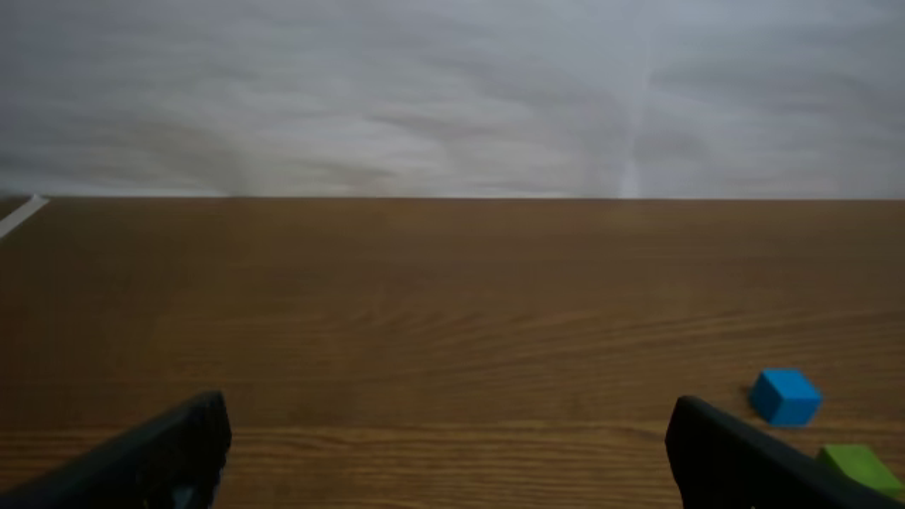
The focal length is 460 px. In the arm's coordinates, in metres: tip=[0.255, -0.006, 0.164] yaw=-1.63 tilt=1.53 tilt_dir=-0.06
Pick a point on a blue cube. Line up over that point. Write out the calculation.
Blue cube: at (785, 396)
Where the gripper would land: below the picture
Gap right in the picture ≈ 0.219 m
Gap up in the picture ≈ 0.163 m
Picture right, in the arm's axes = (cos(yaw), sin(yaw)) = (cos(-1.63), sin(-1.63)) = (-0.059, -0.998)
Picture up, in the arm's axes = (-sin(yaw), cos(yaw)) = (0.998, -0.059)
Move = gap right × picture right + gap up × picture up = 0.219 × (-0.059, -0.998) + 0.163 × (0.998, -0.059) = (0.150, -0.228) m
New position = tip + move = (0.255, -0.006) + (0.150, -0.228) = (0.405, -0.234) m
Distance to move = √(0.150² + (-0.228)²) = 0.273 m
Lined up before the move (within 0.02 m)? 0.273 ≥ 0.02, so no
